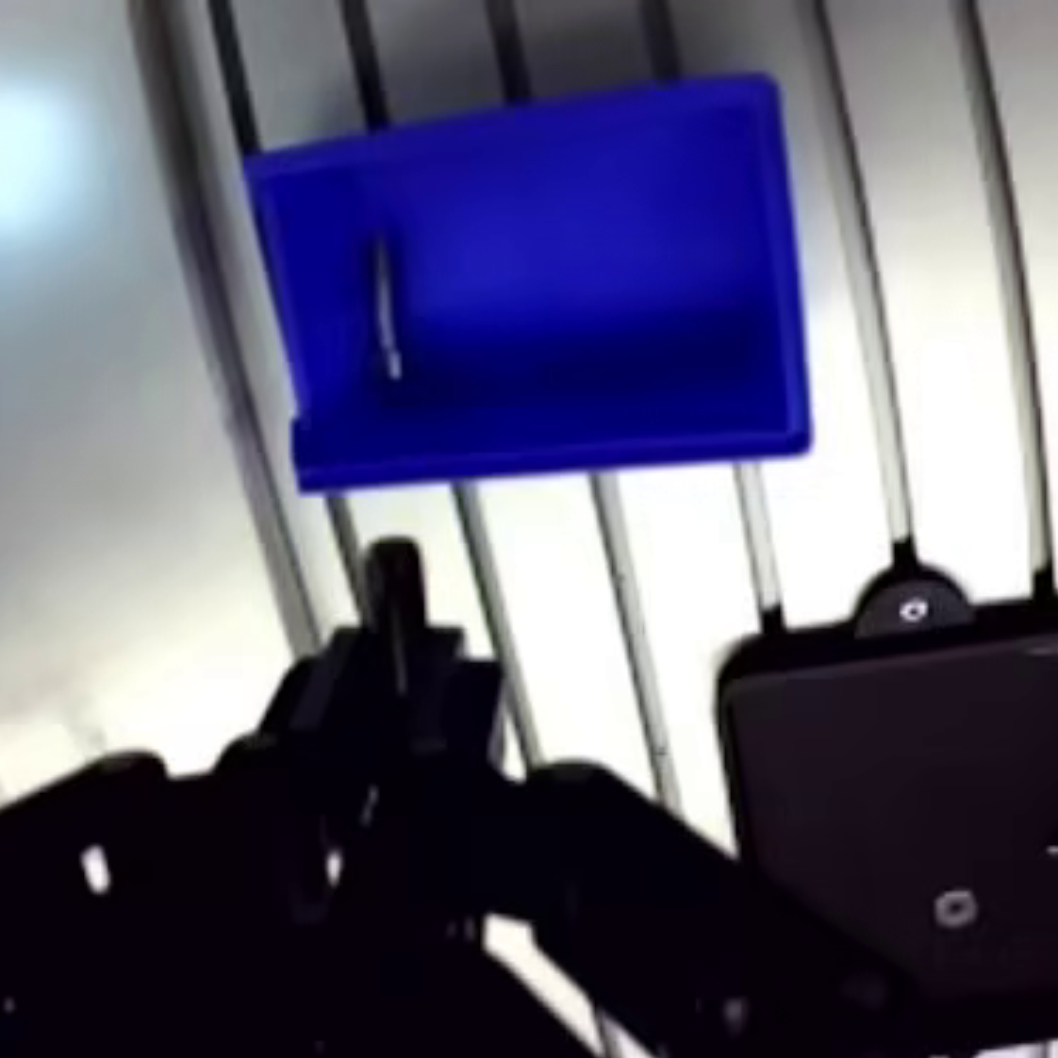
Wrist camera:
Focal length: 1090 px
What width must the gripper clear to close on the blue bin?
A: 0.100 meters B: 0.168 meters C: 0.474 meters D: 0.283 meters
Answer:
A: 0.100 meters
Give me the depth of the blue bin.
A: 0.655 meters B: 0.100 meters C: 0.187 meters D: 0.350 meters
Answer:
D: 0.350 meters
